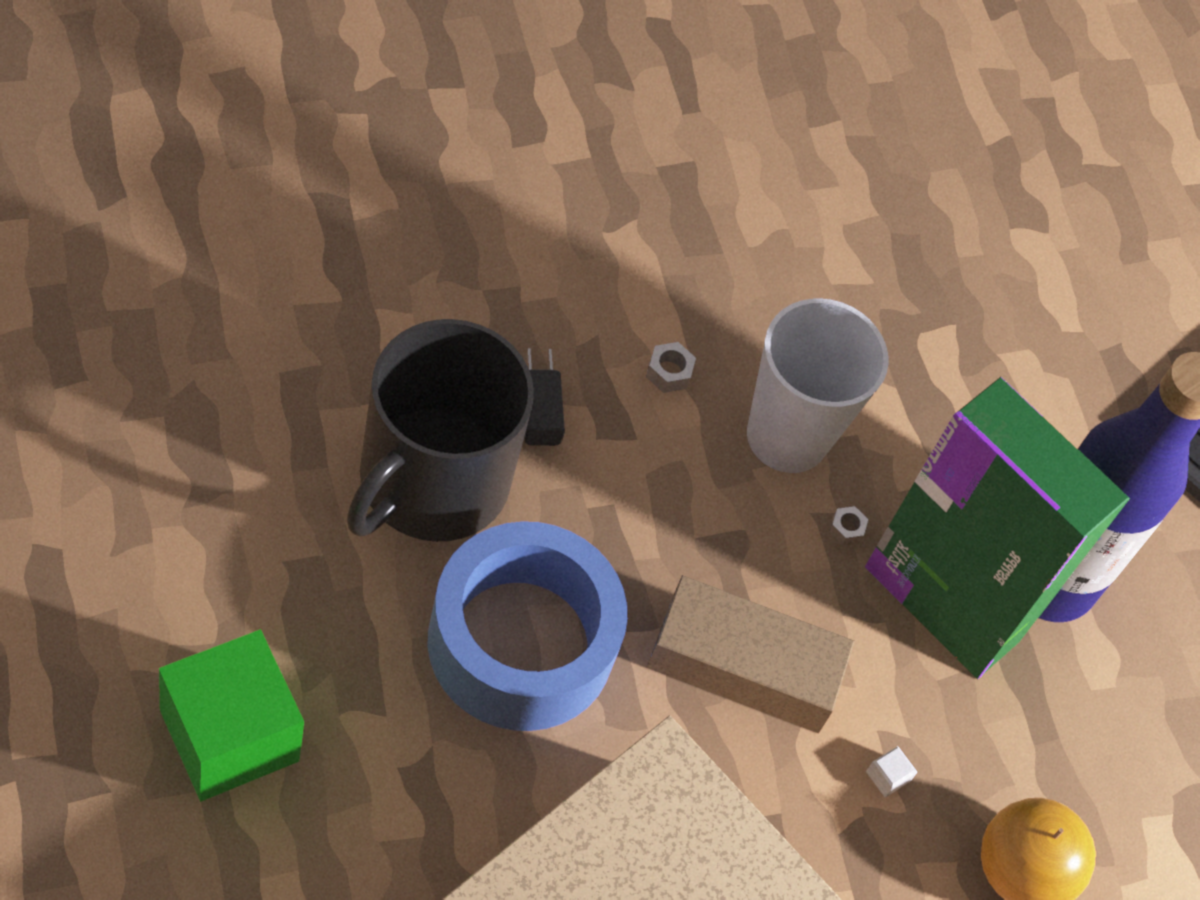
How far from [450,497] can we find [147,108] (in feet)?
1.147

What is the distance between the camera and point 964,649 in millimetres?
1299

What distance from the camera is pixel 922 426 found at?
1.386m

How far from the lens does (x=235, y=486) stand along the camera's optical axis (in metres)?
1.293

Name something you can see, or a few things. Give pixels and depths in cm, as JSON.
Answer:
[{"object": "charger", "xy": [545, 406], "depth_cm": 132.7}, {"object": "box", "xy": [993, 527], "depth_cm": 120.7}]

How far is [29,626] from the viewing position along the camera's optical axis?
1232mm

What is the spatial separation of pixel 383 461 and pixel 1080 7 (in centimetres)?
65.6

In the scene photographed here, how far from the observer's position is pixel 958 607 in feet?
4.194

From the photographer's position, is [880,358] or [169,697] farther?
[880,358]

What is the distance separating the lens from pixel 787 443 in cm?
132.0

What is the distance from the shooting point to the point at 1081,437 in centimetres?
140.1

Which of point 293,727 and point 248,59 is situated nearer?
point 293,727

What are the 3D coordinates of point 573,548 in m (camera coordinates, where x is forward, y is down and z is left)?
(1.253, 0.054, 0.015)

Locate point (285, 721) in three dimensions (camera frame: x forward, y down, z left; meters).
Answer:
(1.168, 0.140, 0.162)

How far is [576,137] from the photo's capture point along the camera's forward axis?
1.452 m

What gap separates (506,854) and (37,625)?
0.983ft

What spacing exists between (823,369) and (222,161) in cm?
39.2

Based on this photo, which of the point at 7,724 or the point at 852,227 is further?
the point at 852,227
